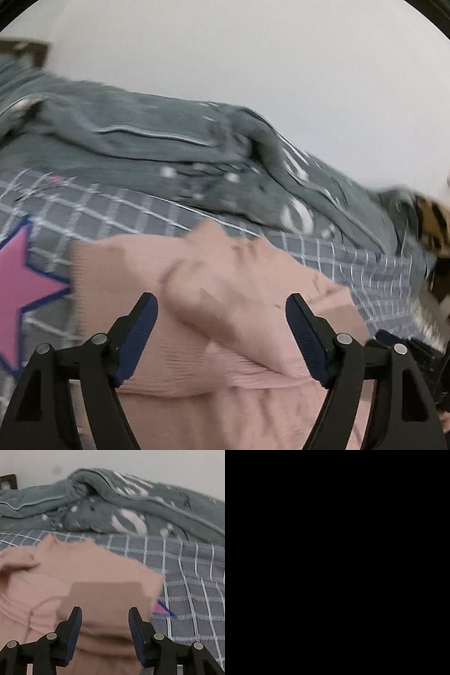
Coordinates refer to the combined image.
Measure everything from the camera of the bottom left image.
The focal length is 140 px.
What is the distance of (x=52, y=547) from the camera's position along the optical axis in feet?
0.992

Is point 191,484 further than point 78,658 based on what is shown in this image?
Yes

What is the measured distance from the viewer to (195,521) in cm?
28.8

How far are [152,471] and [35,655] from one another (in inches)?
29.68

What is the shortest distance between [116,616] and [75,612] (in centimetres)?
6.3

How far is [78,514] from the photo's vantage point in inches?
14.01

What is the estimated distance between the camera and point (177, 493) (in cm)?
37.4

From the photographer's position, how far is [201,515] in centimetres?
29.4

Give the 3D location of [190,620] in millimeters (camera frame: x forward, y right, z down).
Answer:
(163, 116, 82)

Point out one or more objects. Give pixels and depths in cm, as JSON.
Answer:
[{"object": "checked bed sheet", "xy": [213, 584], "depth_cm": 22.8}, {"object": "pink sweater", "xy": [49, 593], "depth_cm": 18.2}]

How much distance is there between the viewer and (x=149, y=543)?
0.302 meters

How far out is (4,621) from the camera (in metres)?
0.132

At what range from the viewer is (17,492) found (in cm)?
47.0

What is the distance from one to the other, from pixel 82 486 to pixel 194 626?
43.0 centimetres

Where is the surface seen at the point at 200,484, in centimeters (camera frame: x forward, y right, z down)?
(49.0, 43.3, -39.4)

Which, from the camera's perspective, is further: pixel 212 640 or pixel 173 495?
pixel 173 495

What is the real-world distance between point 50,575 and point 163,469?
68.1cm
